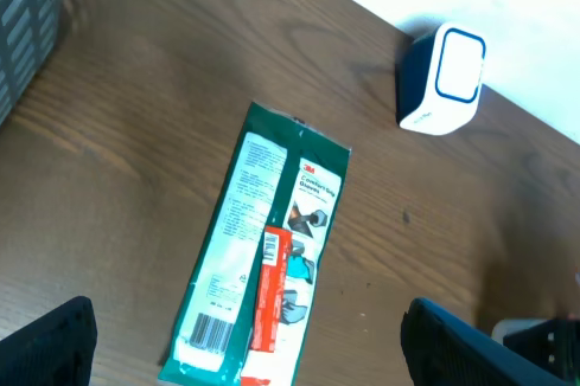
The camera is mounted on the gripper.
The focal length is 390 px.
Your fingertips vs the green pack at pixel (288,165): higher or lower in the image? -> lower
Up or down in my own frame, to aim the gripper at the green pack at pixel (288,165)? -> down
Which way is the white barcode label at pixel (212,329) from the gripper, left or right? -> left
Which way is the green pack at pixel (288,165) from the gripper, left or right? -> right
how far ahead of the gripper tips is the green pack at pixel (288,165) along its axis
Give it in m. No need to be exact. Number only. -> 0.33
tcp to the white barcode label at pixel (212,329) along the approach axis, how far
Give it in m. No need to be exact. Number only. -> 0.20
